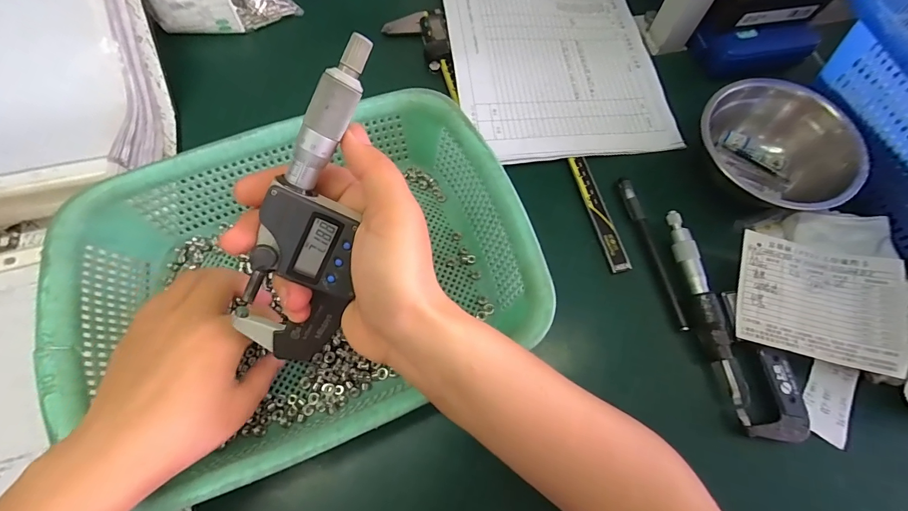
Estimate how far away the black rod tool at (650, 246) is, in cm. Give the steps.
Opposite edges: (621, 178), (686, 331)
Real span across the view ≈ 14.1 cm
Span in the image = √((686 − 621)² + (331 − 178)²) = 166 px
Focal length ≈ 390 px
Depth = focal length × real span / span in the image = 390 × 14.1 / 166 = 33.1 cm
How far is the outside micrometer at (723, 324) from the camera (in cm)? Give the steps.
Opposite edges: (679, 212), (789, 443)
Real span across the view ≈ 19.9 cm
Span in the image = √((789 − 679)² + (443 − 212)²) = 256 px
Depth = focal length × real span / span in the image = 390 × 19.9 / 256 = 30.3 cm
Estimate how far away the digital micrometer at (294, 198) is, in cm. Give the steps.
Opposite edges: (363, 35), (279, 358)
Real span across the view ≈ 16.0 cm
Span in the image = √((363 − 279)² + (358 − 35)²) = 334 px
Depth = focal length × real span / span in the image = 390 × 16.0 / 334 = 18.7 cm
